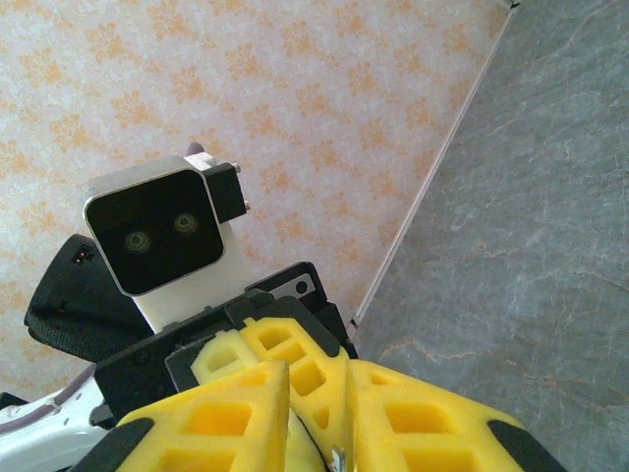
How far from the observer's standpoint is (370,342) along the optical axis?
604mm

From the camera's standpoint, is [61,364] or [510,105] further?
[61,364]

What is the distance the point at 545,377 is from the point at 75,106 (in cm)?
68.0

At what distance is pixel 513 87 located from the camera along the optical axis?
0.528 meters

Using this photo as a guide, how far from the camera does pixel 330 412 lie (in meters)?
0.102

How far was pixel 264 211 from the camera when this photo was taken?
26.36 inches

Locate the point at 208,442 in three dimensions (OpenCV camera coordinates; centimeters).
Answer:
(-1.7, 3.2, 5.8)

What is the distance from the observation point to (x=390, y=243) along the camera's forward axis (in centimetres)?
74.1

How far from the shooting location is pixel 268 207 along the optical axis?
0.669 m

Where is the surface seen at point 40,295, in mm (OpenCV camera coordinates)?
(-139, 31, 191)

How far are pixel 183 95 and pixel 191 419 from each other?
2.002 feet

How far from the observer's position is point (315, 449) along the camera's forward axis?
94 millimetres

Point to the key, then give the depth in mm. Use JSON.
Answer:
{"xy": [339, 458], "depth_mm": 91}

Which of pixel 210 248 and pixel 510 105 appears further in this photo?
pixel 510 105

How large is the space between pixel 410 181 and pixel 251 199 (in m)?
0.296

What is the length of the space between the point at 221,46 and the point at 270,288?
1.747 feet

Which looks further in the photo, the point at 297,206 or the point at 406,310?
the point at 297,206

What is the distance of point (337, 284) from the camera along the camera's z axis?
737mm
